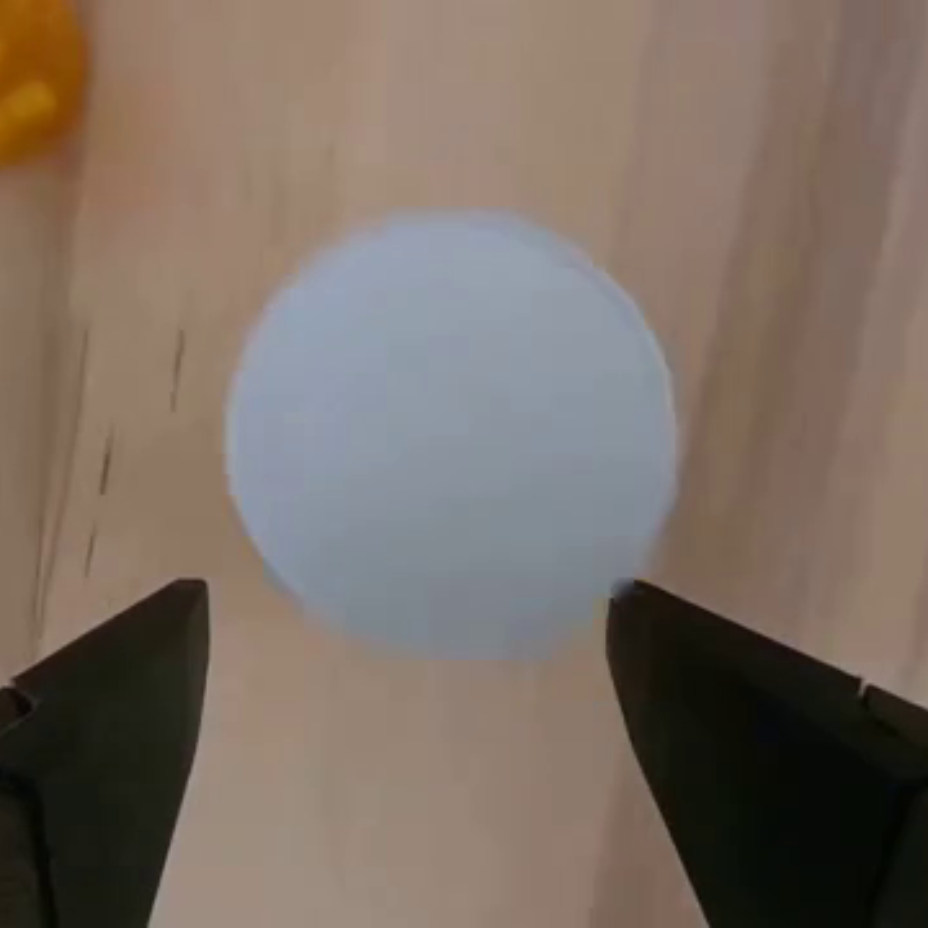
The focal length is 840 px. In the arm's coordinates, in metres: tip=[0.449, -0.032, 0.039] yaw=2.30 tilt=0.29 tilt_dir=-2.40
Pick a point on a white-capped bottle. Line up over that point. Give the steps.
White-capped bottle: at (452, 429)
Spot straight below the gripper: (424, 612)
Error right in the image ≈ 0.001 m
Error up in the image ≈ 0.025 m
Image right, in the arm's axes = (cos(yaw), sin(yaw)) = (cos(2.30), sin(2.30)) = (-0.666, 0.746)
Image up, in the arm's axes = (-sin(yaw), cos(yaw)) = (-0.746, -0.666)
Move = error right × image right + error up × image up = 0.001 × (-0.666, 0.746) + 0.025 × (-0.746, -0.666) = (-0.019, -0.016) m
New position = tip + move = (0.449, -0.032) + (-0.019, -0.016) = (0.430, -0.048) m
Distance to move = √((-0.019)² + (-0.016)²) = 0.025 m
Lined up before moving (within 0.02 m)? 0.025 ≥ 0.02, so no
